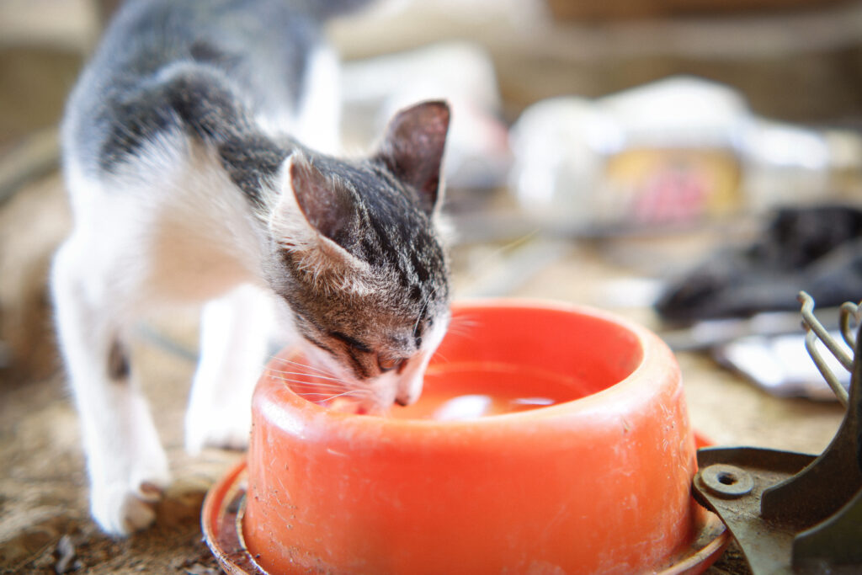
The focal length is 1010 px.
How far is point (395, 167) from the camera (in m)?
0.410
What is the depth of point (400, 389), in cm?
36.8
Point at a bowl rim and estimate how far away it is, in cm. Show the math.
Pixel: (555, 411)
Edge pixels: (283, 407), (673, 359)
Span in the image = √((673 − 283)² + (407 − 359)²) = 393 px
Real span ≈ 12.5 cm
Depth = focal length × real span ÷ span in the image = 1010 × 12.5 ÷ 393 = 32.1 cm
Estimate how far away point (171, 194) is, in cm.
40.5
